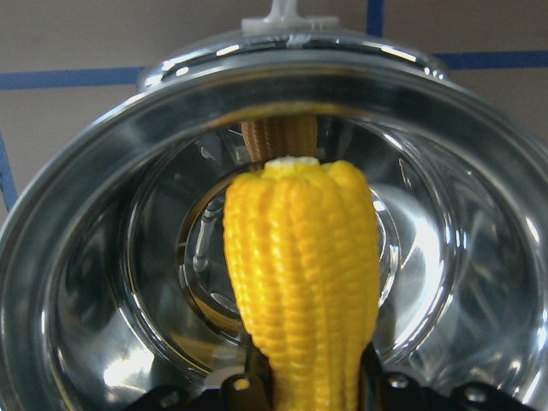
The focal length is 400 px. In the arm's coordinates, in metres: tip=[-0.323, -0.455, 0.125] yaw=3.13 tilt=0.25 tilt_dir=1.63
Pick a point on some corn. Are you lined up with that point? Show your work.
Corn: pixel (301, 274)
Where the gripper would land: (290, 225)
Offset right in the image ≈ -0.005 m, ignoring height (the point only appears right of the landing spot because of the viewpoint)
Offset up in the image ≈ 0.050 m, ignoring height (the point only appears below the landing spot because of the viewpoint)
Image right, in the arm's axes = (cos(yaw), sin(yaw)) = (cos(3.13), sin(3.13)) = (-1.000, 0.012)
Image up, in the arm's axes = (-sin(yaw), cos(yaw)) = (-0.012, -1.000)
Move = offset right * image right + offset up * image up = -0.005 * (-1.000, 0.012) + 0.050 * (-0.012, -1.000) = (0.004, -0.050) m
New position = tip + move = (-0.323, -0.455) + (0.004, -0.050) = (-0.319, -0.505) m
Distance to move = sqrt(0.004^2 + (-0.050)^2) = 0.050 m
Lined up (within 0.02 m)? 0.050 >= 0.02, so no
